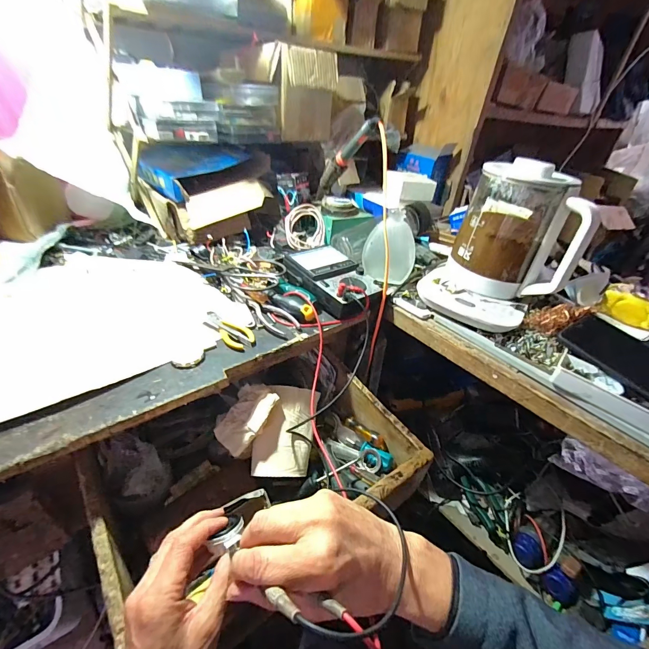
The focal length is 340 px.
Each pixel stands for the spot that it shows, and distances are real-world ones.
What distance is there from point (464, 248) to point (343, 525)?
0.474 meters

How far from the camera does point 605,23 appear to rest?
4.063ft

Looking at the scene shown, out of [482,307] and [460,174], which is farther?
[460,174]

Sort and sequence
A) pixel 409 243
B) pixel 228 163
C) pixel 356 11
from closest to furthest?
pixel 409 243
pixel 228 163
pixel 356 11

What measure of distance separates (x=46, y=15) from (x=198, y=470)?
0.915m

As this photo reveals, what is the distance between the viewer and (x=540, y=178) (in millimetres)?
494

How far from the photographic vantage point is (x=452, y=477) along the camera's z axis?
70.6cm

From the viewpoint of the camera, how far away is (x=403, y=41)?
88.1cm

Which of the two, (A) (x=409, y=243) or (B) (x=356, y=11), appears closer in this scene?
(A) (x=409, y=243)

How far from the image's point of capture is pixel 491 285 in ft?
1.859

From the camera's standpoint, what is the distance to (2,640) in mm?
591

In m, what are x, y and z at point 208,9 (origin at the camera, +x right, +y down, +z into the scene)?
(-0.189, -0.512, 0.556)

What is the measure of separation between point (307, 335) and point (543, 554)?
0.569 m

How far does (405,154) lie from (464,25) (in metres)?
0.317

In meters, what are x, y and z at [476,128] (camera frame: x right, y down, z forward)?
(0.416, -0.537, 0.935)

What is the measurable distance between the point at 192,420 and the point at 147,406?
0.433 ft

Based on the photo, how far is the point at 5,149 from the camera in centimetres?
56.3

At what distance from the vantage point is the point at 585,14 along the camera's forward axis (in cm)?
128.4

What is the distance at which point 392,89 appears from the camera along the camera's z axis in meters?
0.934

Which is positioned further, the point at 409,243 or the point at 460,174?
the point at 460,174

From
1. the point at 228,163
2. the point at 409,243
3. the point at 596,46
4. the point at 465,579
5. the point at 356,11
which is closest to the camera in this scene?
the point at 465,579

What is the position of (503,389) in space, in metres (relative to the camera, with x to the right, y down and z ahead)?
(0.253, 0.092, 0.482)

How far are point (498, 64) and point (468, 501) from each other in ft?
3.390
